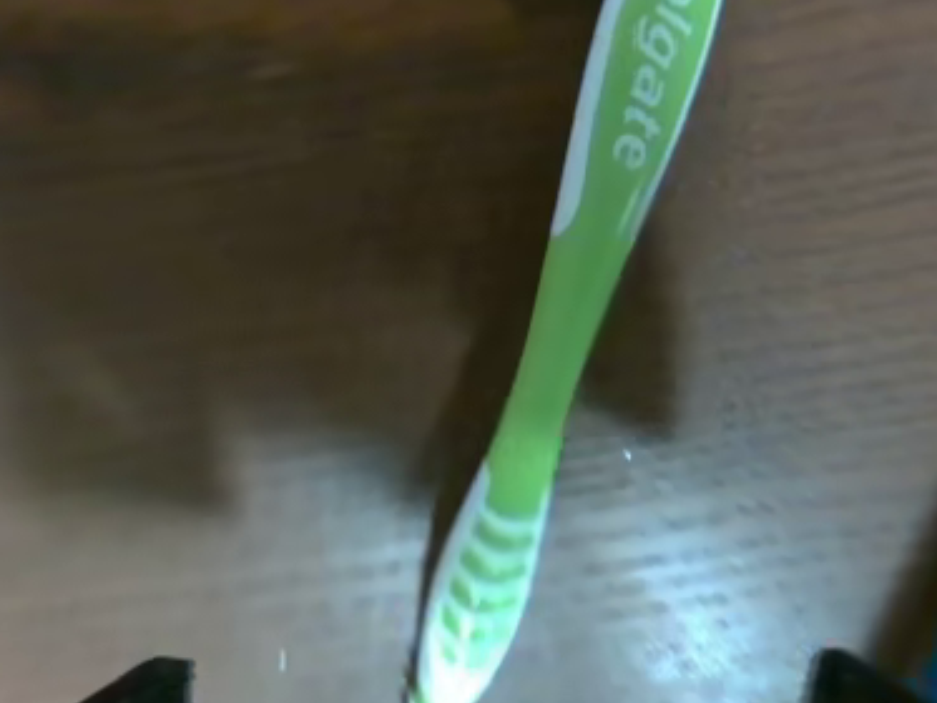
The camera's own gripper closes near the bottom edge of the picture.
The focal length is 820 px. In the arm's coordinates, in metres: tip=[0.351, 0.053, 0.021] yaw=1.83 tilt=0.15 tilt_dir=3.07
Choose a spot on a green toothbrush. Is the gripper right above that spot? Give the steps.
Green toothbrush: at (541, 433)
Going straight down, the gripper lands at: (466, 593)
Error right in the image ≈ 0.010 m
Error up in the image ≈ 0.024 m
Image right, in the arm's axes = (cos(yaw), sin(yaw)) = (cos(1.83), sin(1.83)) = (-0.256, 0.967)
Image up, in the arm's axes = (-sin(yaw), cos(yaw)) = (-0.967, -0.256)
Move = error right · image right + error up · image up = 0.010 · (-0.256, 0.967) + 0.024 · (-0.967, -0.256) = (-0.026, 0.004) m
New position = tip + move = (0.351, 0.053) + (-0.026, 0.004) = (0.325, 0.057) m
Length of the move = √((-0.026)² + 0.004²) = 0.026 m
Lined up (within 0.02 m)? 0.026 ≥ 0.02, so no
